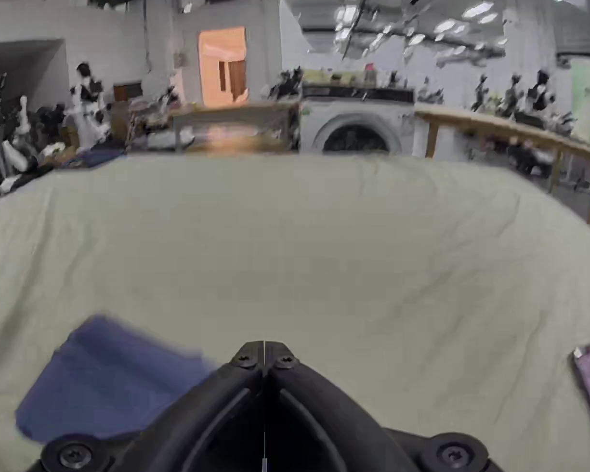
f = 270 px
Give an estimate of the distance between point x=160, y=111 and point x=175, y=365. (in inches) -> Estimated: 157.4 in.
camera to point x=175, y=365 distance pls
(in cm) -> 22.4 cm from the camera.
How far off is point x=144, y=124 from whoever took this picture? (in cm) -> I'd say 354.5 cm.
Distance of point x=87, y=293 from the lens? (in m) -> I'd estimate 0.307 m.
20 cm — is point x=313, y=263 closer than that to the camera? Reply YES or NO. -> NO
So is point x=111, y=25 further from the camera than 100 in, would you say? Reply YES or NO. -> YES
